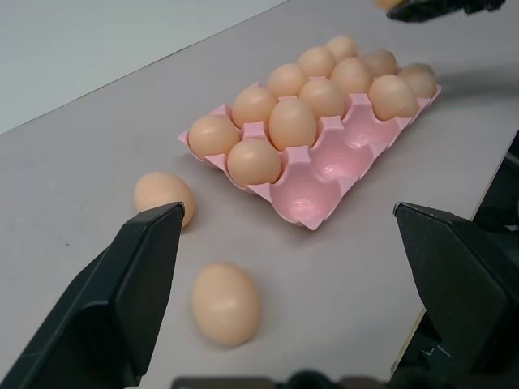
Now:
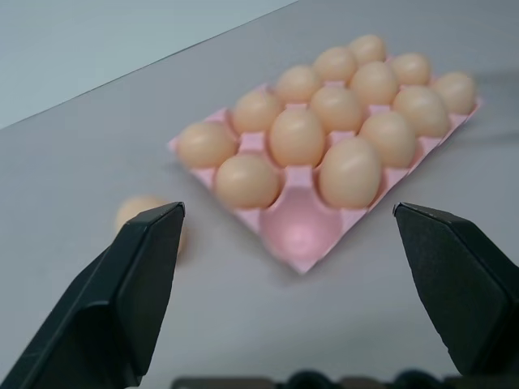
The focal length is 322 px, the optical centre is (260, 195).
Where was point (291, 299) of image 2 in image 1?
[302, 258]
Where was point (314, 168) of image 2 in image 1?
[310, 148]
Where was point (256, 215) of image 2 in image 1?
[267, 188]
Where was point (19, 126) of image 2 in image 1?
[29, 133]
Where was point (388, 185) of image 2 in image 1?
[373, 157]
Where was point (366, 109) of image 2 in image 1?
[348, 97]
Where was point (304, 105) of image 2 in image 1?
[295, 97]
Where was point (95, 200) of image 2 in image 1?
[115, 192]
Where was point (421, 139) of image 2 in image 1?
[395, 119]
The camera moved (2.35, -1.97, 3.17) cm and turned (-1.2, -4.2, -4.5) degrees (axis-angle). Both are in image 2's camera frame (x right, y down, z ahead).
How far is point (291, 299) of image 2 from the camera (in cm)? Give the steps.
In image 1: (302, 258)
Lens distortion: small
With the camera's turn undone = (302, 258) rotated by (1.2, 4.2, 4.5) degrees = (321, 256)
Parallax in y = 256 - 299 = -43 px
Pixels from centre = 256 - 195 = 61 px
Depth = (focal length * move down - pixels from centre * move ahead) / parallax = (322 * (-1.97) - 61 * 3.17) / (-43) = (-634.34 - 193.37) / (-43) = -827.71 / (-43) = 19.2 cm
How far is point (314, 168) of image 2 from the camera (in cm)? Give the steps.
In image 1: (310, 148)
Lens distortion: small
With the camera's turn undone = (310, 148) rotated by (1.2, 4.2, 4.5) degrees = (339, 145)
Parallax in x = 339 - 314 = 25 px
Pixels from centre = 339 - 260 = 79 px
Depth = (focal length * move right - pixels from centre * move ahead) / parallax = (322 * 2.35 - 79 * 3.17) / 25 = (756.7 - 250.43) / 25 = 506.27 / 25 = 20.3 cm
